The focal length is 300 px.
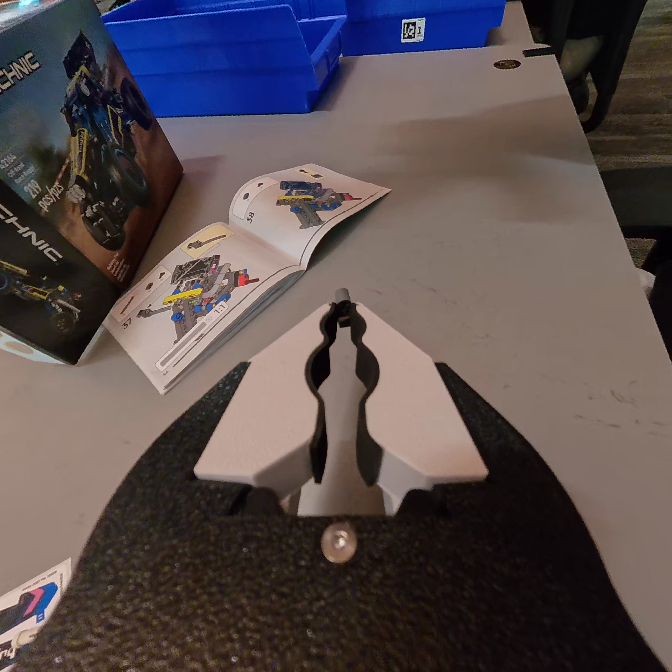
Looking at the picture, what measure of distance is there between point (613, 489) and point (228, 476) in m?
0.178

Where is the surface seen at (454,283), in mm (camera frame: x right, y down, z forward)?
(88, -38, 217)

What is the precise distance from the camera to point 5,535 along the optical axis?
0.163 m

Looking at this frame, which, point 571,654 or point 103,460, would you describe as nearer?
point 571,654

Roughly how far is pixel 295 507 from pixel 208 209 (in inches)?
11.42

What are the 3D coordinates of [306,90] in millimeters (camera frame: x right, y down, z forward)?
(-36, -311, 380)

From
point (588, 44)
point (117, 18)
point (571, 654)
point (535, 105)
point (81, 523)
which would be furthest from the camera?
point (588, 44)

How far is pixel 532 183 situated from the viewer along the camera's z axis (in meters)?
0.269

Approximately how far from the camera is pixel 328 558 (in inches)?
1.89

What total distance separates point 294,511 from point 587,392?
172 mm

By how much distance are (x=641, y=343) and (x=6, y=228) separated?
1.241ft

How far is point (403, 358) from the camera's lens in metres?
0.098

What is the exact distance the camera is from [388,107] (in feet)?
1.271

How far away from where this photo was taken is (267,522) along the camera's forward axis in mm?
53

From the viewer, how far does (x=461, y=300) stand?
8.21 inches

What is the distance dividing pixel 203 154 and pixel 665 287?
48.1cm

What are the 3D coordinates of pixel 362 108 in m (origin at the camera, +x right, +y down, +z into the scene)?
(0.037, -0.301, 0.394)

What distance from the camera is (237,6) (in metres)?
0.474

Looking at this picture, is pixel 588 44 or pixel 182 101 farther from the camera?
pixel 588 44

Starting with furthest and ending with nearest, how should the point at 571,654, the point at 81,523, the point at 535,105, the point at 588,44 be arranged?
1. the point at 588,44
2. the point at 535,105
3. the point at 81,523
4. the point at 571,654

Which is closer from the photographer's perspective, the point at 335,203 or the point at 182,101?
the point at 335,203

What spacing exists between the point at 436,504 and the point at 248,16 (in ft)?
1.574

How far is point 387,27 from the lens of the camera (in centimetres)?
53.7
